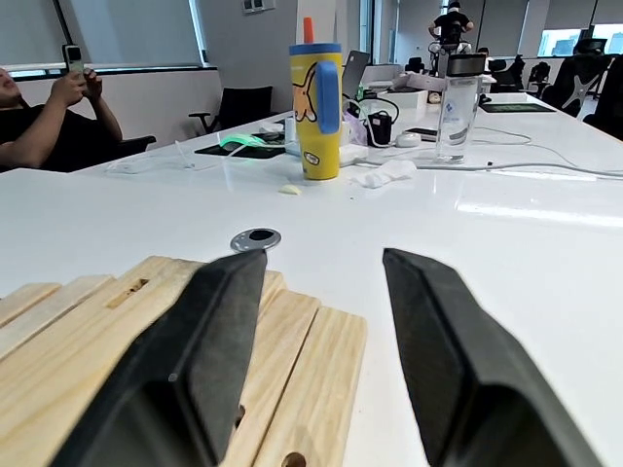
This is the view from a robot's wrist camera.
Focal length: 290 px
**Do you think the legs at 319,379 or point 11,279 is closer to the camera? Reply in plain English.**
Closer: the legs at 319,379

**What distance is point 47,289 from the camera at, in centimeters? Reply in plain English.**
Maybe 24.3cm.

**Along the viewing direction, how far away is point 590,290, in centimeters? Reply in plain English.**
Around 24.3cm.

